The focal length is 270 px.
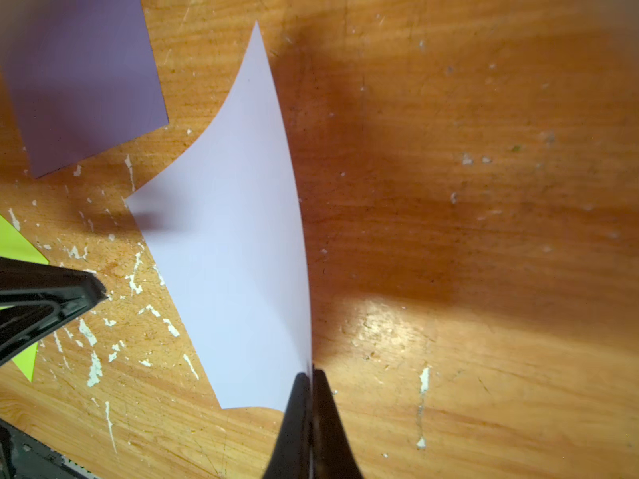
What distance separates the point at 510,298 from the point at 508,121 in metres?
0.065

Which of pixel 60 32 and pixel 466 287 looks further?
pixel 60 32

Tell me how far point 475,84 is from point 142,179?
0.605ft

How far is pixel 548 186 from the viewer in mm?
102

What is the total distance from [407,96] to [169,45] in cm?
13.1

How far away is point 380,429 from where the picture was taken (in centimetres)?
14.5

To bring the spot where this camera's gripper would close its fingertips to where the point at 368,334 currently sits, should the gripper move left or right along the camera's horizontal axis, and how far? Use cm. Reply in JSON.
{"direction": "right", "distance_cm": 2.7}

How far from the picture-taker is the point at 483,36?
10.0 cm

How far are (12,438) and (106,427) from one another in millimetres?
193

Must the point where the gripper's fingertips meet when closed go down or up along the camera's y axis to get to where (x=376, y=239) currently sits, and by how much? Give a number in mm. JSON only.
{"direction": "up", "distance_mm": 49}

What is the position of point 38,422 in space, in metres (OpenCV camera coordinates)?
(-0.299, 0.182, 0.279)

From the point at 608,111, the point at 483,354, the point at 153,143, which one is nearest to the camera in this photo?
the point at 608,111

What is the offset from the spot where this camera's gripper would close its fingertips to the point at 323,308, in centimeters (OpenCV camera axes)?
(0.4, -1.5, 4.6)

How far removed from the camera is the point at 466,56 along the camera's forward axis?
103 millimetres

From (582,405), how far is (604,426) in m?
0.010

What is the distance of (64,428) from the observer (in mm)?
262

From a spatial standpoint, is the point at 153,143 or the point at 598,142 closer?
the point at 598,142

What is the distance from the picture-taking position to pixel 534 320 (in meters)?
0.112

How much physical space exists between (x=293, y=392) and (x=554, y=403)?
11.2cm

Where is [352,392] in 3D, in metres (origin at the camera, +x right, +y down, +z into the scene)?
(0.017, 0.076, 0.146)

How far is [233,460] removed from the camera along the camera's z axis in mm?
187

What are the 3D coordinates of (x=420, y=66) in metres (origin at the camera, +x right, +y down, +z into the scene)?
(0.040, -0.065, 0.108)

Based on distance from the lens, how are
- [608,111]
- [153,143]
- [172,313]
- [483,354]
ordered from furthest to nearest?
[172,313] > [153,143] > [483,354] > [608,111]

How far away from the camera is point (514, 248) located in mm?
110

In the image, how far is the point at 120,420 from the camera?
22.5cm

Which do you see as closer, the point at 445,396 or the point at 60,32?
the point at 445,396

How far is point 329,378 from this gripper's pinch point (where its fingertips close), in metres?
0.058
